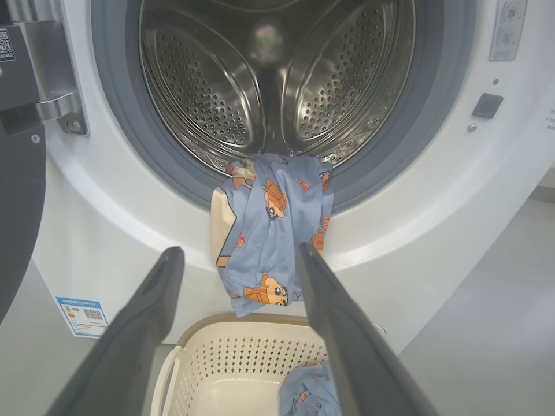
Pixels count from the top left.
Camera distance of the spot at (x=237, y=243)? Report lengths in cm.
Roughly 32.7cm from the viewpoint.
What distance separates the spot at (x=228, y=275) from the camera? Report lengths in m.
Close to 0.321m.
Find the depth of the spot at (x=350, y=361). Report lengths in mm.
About 64mm from the camera.
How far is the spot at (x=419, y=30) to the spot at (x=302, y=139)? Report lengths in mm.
I'd say 398mm.
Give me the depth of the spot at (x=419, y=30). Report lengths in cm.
It's roughly 28.7cm from the lens.
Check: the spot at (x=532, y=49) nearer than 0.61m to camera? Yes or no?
Yes
